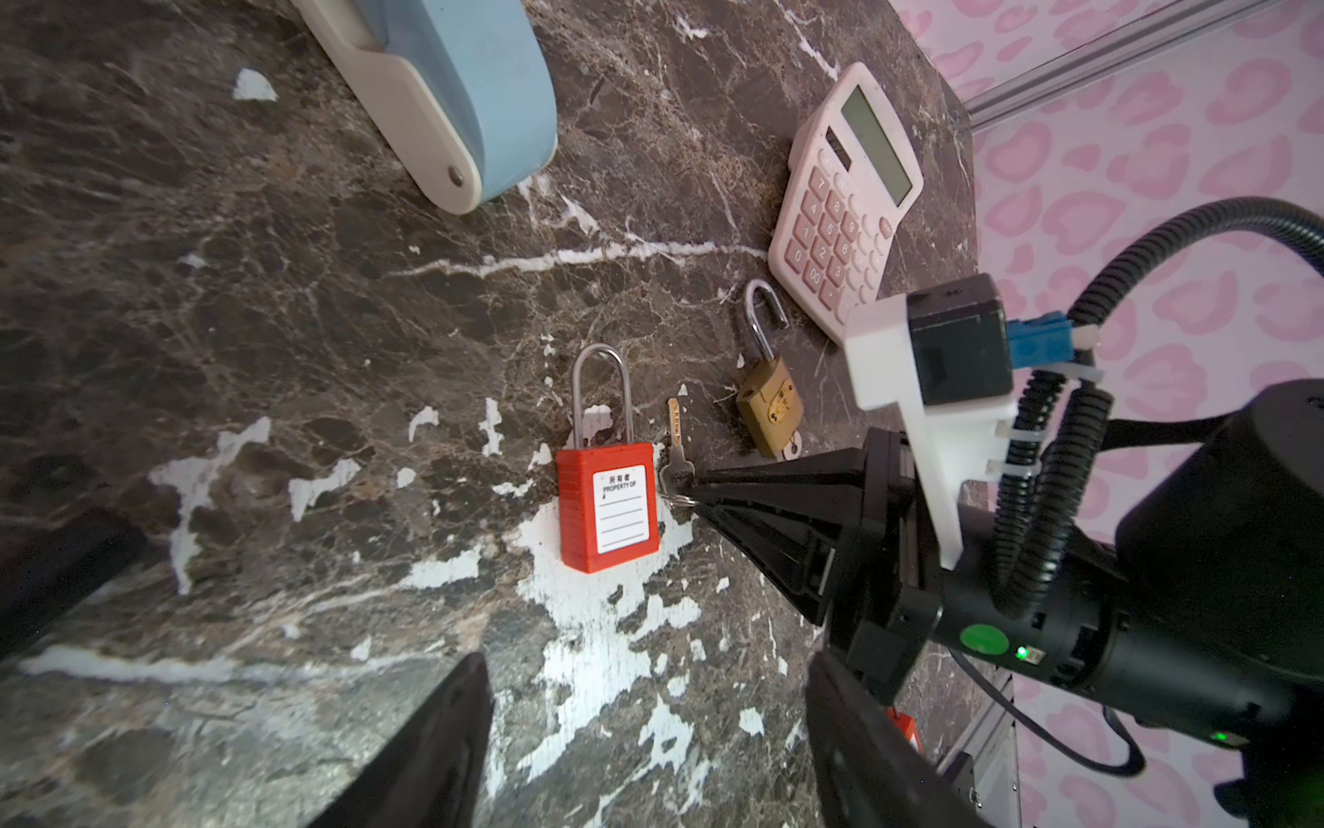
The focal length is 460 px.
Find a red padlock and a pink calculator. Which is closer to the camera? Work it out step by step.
Red padlock: pixel (609, 478), depth ≈ 18.7 cm
Pink calculator: pixel (857, 182), depth ≈ 33.1 cm
Compare the depths: 18.7 < 33.1
Answer: red padlock
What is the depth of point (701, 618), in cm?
24.7
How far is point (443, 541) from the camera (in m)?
0.164
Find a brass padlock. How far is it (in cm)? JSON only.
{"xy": [769, 403], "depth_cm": 26.7}
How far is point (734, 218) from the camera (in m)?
0.280
